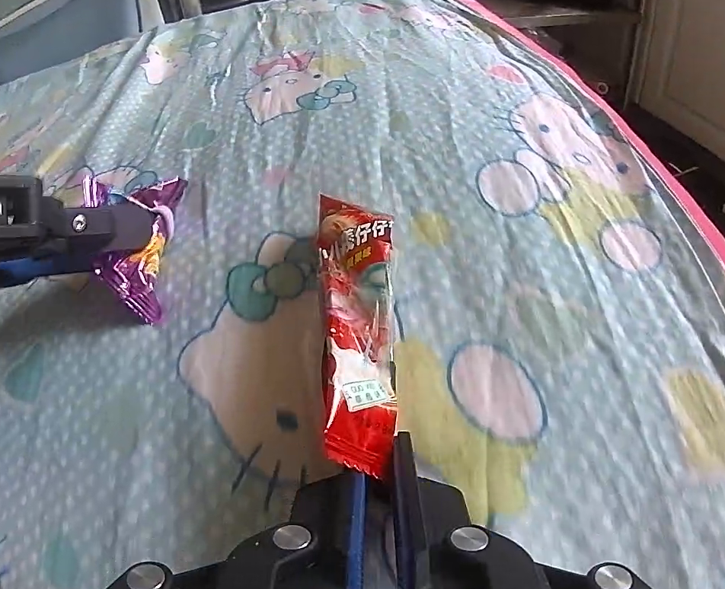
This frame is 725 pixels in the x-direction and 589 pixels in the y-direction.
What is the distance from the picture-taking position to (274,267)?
0.18 m

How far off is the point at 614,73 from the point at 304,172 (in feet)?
4.60

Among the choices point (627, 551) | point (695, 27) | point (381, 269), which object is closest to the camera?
point (627, 551)

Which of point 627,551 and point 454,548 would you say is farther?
point 627,551

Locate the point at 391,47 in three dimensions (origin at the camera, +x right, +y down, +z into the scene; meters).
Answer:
(0.020, -0.186, 0.317)

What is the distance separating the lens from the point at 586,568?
9.7 centimetres

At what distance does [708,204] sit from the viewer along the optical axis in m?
1.00

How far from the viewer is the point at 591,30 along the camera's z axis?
1.15 meters

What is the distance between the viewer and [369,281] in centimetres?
14.0

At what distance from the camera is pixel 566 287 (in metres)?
0.16

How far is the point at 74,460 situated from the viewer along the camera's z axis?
0.13 metres

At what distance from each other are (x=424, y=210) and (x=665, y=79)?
1.38m

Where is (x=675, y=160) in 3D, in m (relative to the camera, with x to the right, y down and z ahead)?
(0.902, -0.409, 1.099)

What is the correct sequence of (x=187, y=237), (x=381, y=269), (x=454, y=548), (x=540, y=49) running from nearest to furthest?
1. (x=454, y=548)
2. (x=381, y=269)
3. (x=187, y=237)
4. (x=540, y=49)

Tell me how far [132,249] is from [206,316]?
0.04 m

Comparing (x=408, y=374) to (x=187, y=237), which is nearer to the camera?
(x=408, y=374)

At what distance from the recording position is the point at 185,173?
235mm

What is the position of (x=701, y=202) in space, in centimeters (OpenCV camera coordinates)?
(90.9, -27.1, 100.6)

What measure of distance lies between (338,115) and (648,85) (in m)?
1.37

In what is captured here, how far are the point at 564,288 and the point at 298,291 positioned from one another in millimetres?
97

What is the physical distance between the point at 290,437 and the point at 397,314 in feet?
0.18

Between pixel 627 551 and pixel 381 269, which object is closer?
pixel 627 551

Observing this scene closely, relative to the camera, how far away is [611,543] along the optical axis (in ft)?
0.33
